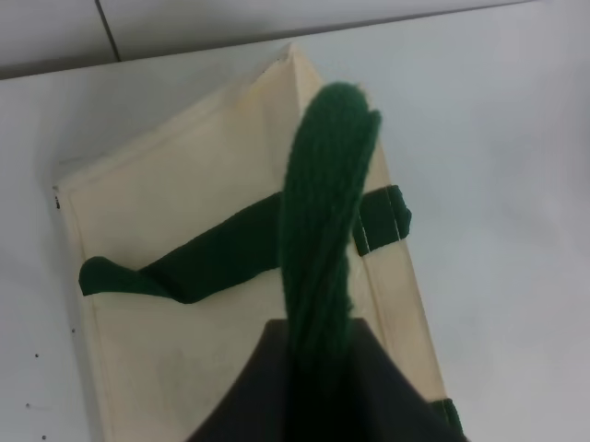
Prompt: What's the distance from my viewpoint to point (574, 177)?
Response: 47 cm or so.

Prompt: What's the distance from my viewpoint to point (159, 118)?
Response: 43 cm or so.

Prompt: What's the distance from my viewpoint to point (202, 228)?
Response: 40 cm or so.

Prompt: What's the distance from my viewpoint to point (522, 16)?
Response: 49 cm or so.

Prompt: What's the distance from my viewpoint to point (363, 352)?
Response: 10 cm or so.

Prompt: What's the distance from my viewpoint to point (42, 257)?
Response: 40 cm or so.

